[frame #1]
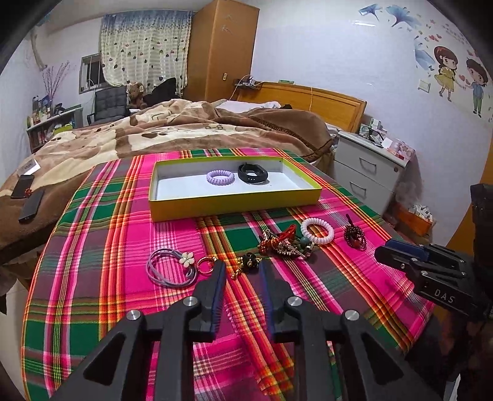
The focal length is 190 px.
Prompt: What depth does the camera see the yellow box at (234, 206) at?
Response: 27.1 cm

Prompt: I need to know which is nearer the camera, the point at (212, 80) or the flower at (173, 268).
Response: The flower at (173, 268)

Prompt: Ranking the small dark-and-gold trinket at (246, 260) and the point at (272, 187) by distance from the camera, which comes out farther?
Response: The point at (272, 187)

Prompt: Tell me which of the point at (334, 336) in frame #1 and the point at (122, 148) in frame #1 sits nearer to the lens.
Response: The point at (334, 336) in frame #1

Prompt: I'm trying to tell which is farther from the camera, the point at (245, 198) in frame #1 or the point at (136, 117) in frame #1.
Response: The point at (136, 117) in frame #1

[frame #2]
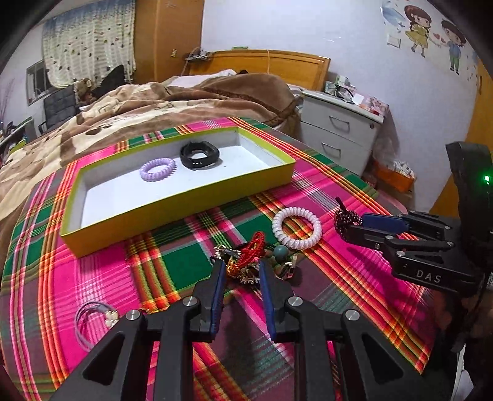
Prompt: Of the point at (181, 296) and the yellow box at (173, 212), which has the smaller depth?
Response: The point at (181, 296)

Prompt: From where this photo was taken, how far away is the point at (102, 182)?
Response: 22.5 cm

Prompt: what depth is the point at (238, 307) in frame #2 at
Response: 12.9 cm

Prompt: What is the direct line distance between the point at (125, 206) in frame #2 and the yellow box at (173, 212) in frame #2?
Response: 7.3 cm

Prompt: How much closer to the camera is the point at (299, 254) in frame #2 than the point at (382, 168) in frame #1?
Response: 56.0 cm

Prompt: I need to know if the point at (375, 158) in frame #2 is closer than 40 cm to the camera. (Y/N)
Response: N

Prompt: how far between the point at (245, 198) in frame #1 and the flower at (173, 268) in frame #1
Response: 13.9 cm

